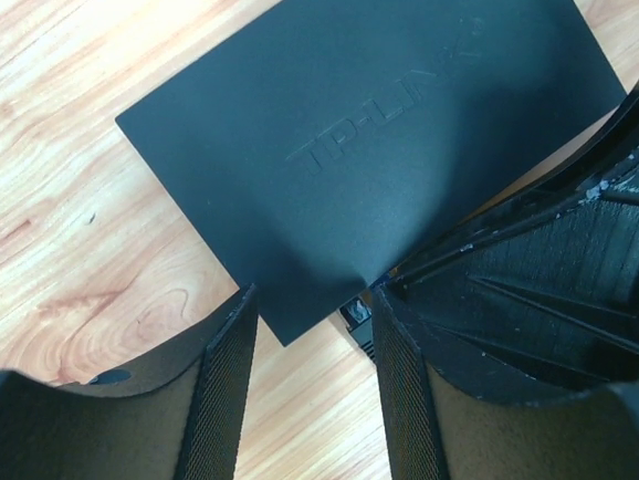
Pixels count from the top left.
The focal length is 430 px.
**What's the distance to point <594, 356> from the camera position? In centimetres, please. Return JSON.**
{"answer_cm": 12.0}

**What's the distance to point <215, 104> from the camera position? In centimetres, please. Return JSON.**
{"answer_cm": 14.6}

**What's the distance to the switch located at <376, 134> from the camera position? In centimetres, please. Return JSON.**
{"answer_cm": 15.1}

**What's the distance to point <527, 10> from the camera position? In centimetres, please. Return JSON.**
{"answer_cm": 15.2}

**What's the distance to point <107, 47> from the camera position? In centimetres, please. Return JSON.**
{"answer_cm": 16.5}

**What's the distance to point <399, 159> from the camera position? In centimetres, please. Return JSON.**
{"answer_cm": 15.2}

